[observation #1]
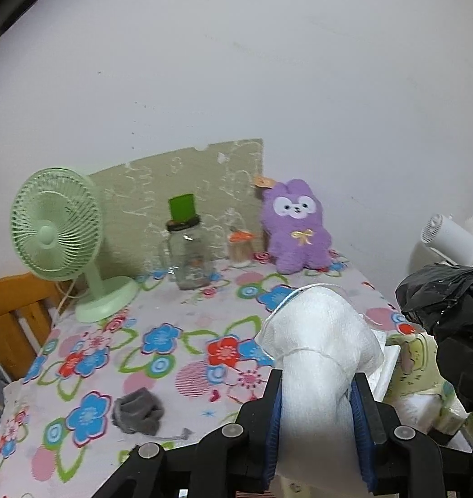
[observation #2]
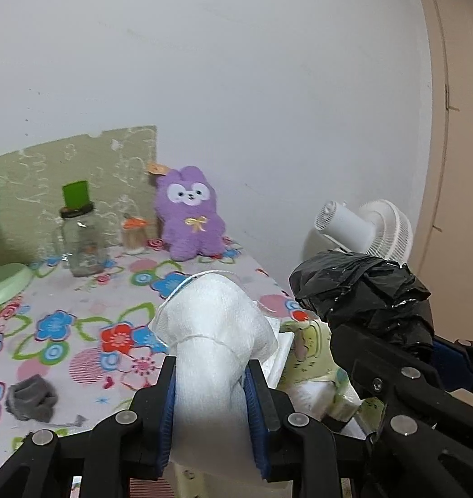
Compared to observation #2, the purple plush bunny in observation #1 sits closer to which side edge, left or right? right
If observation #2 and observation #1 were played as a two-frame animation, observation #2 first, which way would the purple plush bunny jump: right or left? right
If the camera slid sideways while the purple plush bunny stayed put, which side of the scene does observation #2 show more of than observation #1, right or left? right
